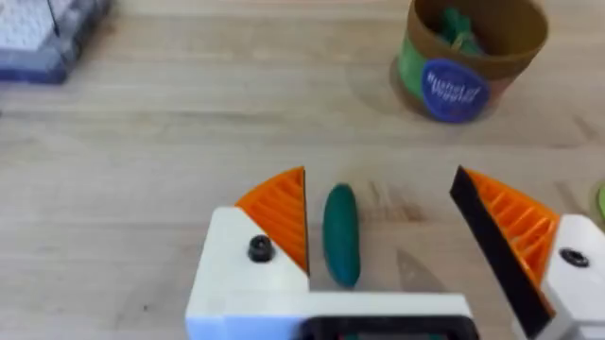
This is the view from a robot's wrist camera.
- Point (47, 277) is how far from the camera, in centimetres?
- Roughly 21.4cm.
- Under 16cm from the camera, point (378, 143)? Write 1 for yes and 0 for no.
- 0
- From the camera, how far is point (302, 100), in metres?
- I'd say 0.275m.
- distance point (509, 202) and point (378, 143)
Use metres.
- Estimated: 0.121m.
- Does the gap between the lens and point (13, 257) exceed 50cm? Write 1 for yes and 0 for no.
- 0
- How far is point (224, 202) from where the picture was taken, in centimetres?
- I'd say 23.4cm.
